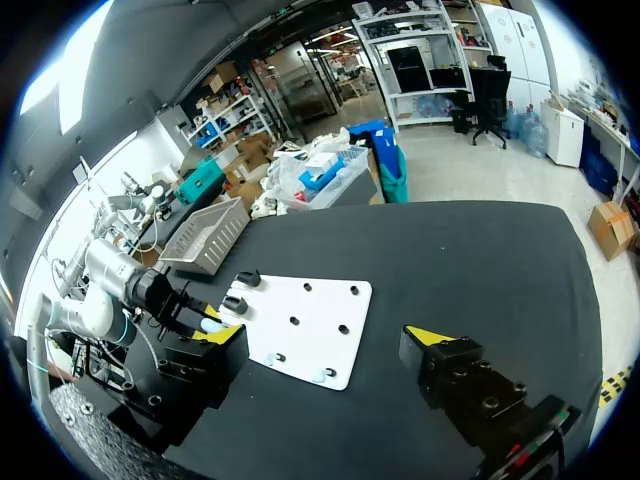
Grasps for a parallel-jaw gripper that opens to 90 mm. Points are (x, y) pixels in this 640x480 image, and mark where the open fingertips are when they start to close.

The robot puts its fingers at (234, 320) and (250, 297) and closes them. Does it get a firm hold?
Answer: Yes

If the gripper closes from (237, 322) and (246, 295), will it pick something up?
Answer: Yes

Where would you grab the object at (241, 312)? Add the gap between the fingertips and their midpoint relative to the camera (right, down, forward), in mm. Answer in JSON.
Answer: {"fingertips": [[235, 320], [244, 296]], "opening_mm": 51, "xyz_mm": [-157, 106, 359]}

